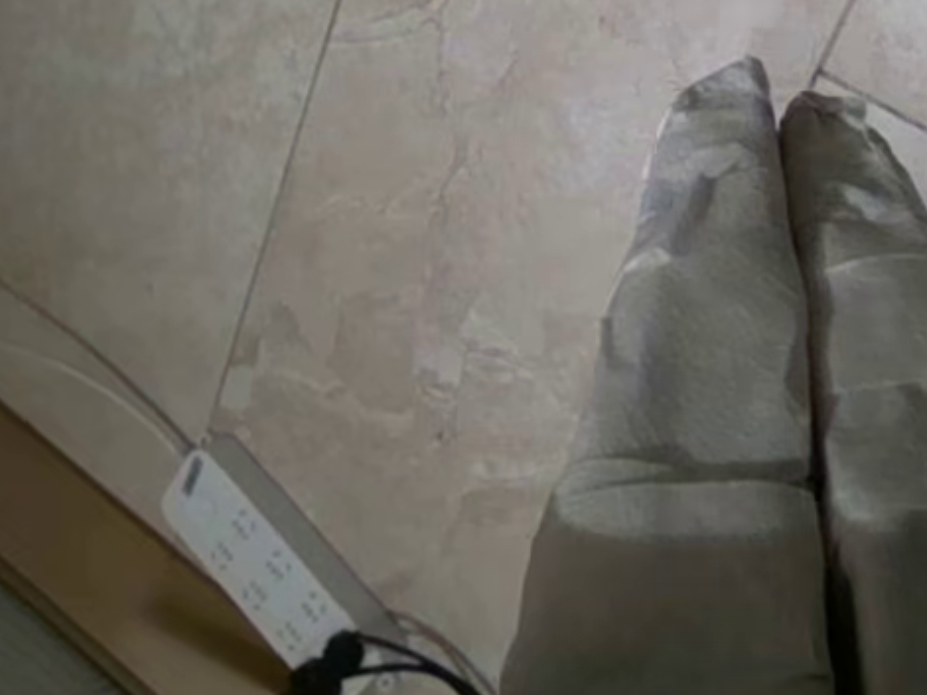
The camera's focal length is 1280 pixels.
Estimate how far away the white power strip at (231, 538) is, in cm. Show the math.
Physical size ≈ 18.6 cm
Edge pixels: (178, 476), (322, 645)
Size in the image = √((322 - 178)² + (645 - 476)²) = 222 px
Distance = focal length × physical size / size in the image = 1280 × 18.6 / 222 = 107.2 cm
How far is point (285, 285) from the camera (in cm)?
100.7
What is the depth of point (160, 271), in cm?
107.7
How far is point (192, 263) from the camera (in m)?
1.056
